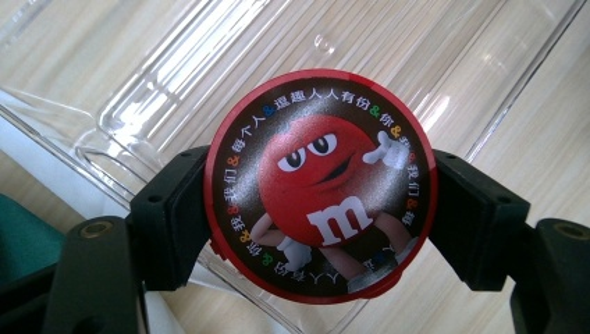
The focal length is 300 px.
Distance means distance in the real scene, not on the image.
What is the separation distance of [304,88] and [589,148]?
0.252 meters

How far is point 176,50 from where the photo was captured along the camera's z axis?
0.184m

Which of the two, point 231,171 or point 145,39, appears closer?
point 231,171

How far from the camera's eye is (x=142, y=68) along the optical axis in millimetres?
182

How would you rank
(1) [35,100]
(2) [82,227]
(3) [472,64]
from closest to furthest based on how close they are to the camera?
(2) [82,227], (1) [35,100], (3) [472,64]

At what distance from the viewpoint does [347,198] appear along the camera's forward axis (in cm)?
8.4

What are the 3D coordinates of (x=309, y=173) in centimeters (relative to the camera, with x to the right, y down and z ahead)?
(0.4, 0.2, 8.3)

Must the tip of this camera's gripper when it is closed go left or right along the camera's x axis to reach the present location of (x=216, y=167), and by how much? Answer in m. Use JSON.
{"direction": "left", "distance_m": 0.032}

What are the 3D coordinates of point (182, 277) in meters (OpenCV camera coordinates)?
(-0.028, 0.028, 0.075)

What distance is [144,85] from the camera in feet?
0.596

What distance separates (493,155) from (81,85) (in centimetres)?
27.0

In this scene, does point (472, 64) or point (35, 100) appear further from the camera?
point (472, 64)

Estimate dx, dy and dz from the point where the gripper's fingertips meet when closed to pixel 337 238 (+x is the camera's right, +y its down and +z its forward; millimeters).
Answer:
(2, 18, -27)

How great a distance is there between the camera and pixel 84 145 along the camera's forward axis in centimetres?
17.6

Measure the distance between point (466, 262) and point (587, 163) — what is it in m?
0.220

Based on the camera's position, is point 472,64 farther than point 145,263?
Yes

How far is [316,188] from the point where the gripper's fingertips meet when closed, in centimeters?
2.9

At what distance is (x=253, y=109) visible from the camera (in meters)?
0.083

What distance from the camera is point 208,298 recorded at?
0.183 meters

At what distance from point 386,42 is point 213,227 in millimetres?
175

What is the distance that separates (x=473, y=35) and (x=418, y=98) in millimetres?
62

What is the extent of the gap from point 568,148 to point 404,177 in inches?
8.42

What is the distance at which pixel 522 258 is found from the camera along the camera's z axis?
0.235 ft

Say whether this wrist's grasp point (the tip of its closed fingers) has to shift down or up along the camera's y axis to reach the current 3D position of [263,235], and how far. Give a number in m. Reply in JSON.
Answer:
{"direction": "down", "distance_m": 0.017}

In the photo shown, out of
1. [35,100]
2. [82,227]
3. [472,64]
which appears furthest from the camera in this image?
[472,64]

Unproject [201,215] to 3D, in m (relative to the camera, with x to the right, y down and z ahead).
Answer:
(-0.027, 0.014, 0.087)

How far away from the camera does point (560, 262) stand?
59 millimetres
